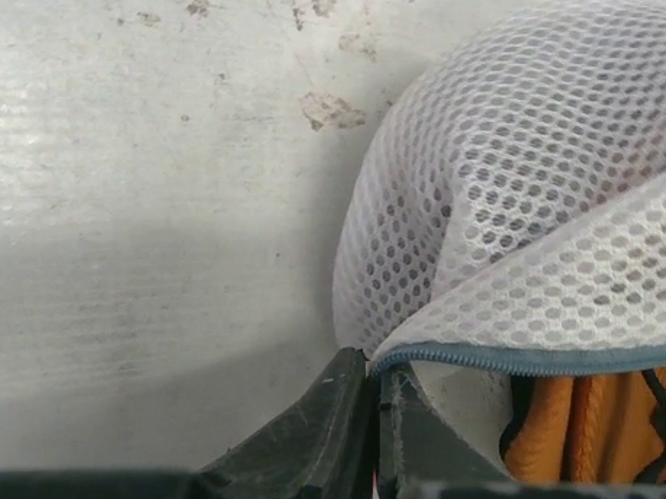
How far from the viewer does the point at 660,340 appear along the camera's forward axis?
0.121 meters

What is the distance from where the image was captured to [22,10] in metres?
0.152

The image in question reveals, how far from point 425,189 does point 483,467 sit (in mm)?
76

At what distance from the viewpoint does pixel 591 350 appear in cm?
11.9

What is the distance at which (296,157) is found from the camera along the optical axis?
18.8cm

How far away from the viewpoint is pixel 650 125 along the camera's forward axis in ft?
0.425

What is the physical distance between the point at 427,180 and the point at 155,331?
0.268 ft

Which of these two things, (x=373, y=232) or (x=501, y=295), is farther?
(x=373, y=232)

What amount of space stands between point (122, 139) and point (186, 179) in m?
0.018

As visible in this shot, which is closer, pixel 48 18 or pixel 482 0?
pixel 48 18

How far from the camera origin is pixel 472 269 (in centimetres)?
12.7

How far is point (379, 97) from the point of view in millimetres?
201

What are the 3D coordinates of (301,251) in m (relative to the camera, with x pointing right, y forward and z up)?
(-0.009, 0.189, -0.001)

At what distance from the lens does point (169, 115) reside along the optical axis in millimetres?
169

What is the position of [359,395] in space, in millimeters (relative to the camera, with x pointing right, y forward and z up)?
(5, 112, -26)

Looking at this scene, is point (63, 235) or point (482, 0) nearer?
point (63, 235)
